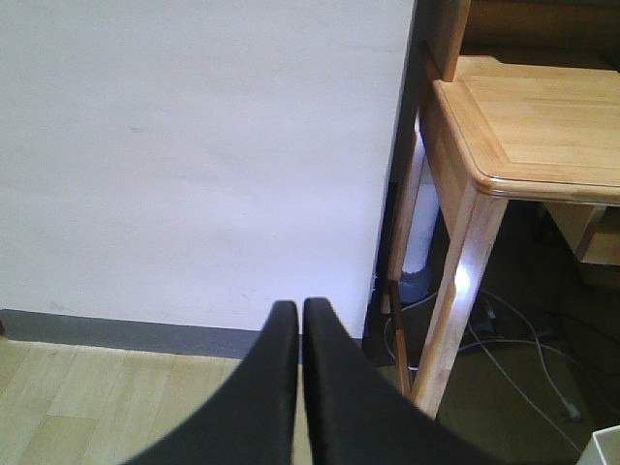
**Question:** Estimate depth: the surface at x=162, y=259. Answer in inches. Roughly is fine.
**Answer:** 41 inches.

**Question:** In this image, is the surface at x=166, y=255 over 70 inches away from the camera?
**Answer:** No.

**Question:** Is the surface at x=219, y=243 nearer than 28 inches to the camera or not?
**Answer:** No.

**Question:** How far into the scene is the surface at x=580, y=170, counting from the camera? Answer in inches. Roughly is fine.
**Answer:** 22 inches.

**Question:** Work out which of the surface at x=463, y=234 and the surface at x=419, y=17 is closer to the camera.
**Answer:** The surface at x=463, y=234.

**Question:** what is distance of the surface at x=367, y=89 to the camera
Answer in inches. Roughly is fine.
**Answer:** 31 inches.

